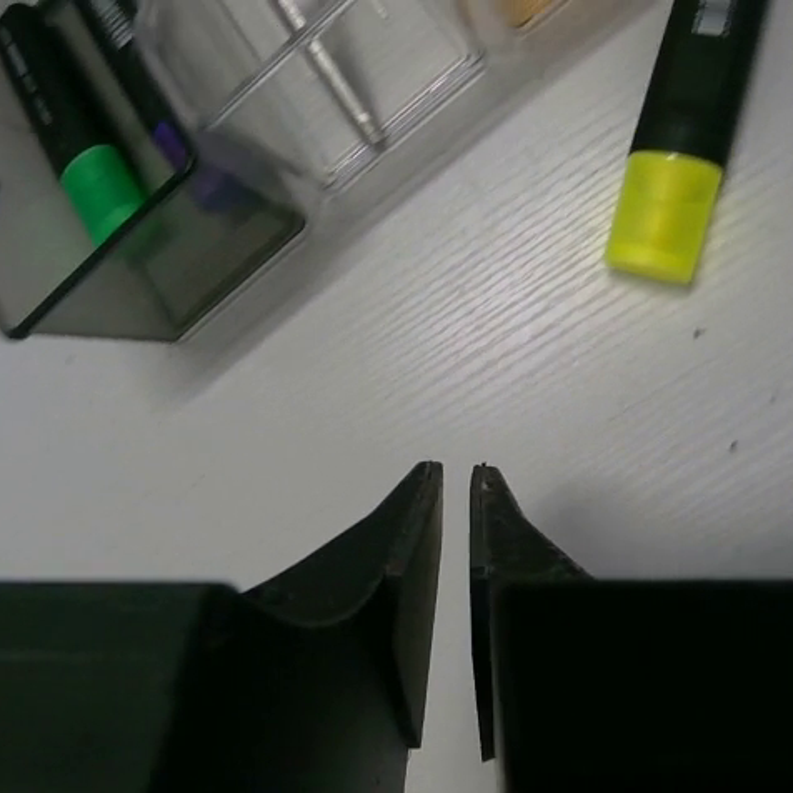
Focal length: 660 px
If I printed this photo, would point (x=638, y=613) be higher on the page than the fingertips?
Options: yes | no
no
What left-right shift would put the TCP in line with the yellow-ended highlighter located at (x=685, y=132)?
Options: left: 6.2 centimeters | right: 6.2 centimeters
right: 6.2 centimeters
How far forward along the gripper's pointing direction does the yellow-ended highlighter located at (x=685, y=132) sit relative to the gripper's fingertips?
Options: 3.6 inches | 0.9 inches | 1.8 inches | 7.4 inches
3.6 inches
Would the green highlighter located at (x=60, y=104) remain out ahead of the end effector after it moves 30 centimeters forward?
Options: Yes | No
No
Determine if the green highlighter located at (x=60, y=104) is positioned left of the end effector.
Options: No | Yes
Yes
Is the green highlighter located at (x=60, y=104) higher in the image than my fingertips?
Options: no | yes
yes
